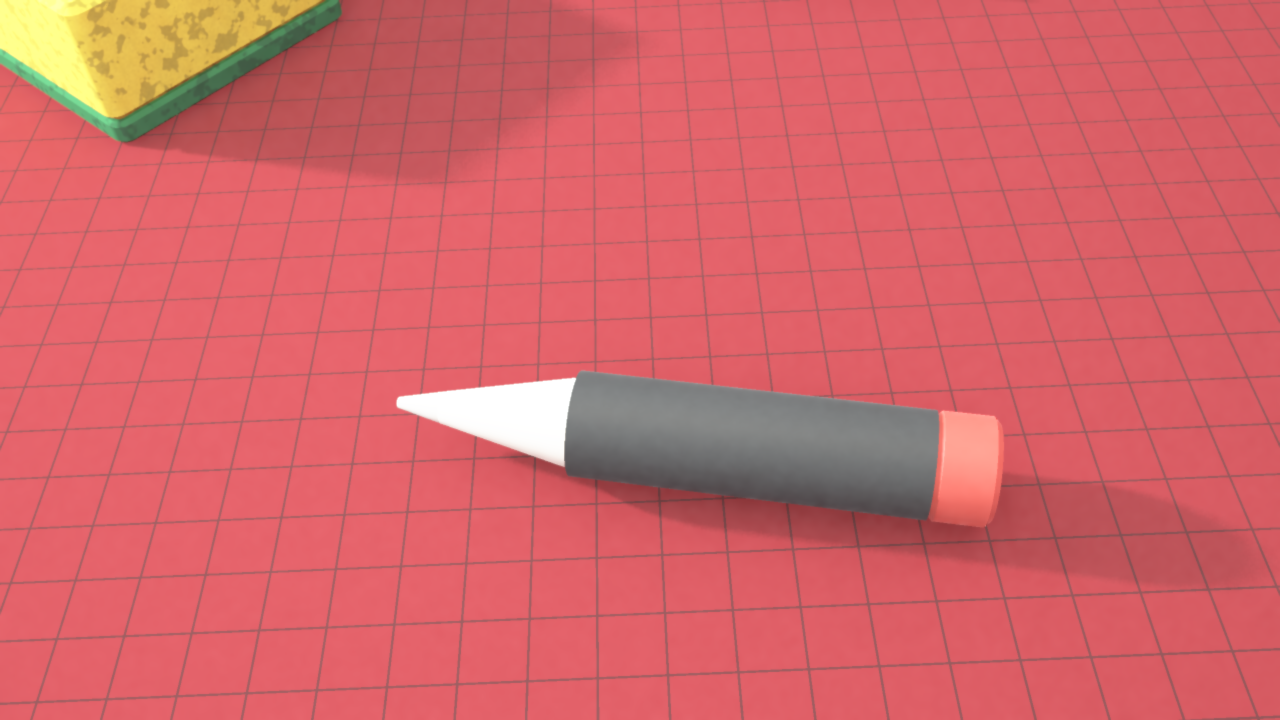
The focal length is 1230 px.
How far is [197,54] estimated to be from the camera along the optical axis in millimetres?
289

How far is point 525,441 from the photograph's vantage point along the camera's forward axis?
0.211 metres

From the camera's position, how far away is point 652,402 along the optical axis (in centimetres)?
20.5

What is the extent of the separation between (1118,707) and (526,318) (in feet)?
0.418

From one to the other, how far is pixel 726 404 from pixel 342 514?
0.230 feet

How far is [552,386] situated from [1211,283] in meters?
0.135

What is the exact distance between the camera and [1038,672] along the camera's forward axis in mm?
191

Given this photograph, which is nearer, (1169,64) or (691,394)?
(691,394)

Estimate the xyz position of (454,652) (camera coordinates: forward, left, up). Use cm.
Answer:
(19.7, 3.0, -4.7)

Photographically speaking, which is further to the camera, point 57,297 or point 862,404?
point 57,297

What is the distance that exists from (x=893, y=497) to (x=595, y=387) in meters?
0.053

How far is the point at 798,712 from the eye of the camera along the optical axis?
0.188 metres

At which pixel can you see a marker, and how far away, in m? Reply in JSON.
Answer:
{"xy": [743, 443], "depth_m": 0.201}

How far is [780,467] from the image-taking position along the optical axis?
20.1 cm

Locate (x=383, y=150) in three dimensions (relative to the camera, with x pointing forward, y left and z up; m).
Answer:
(0.282, 0.059, 0.048)

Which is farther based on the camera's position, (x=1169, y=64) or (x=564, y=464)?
(x=1169, y=64)

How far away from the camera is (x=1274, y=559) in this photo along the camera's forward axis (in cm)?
20.3

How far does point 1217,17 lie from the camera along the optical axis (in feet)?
1.002
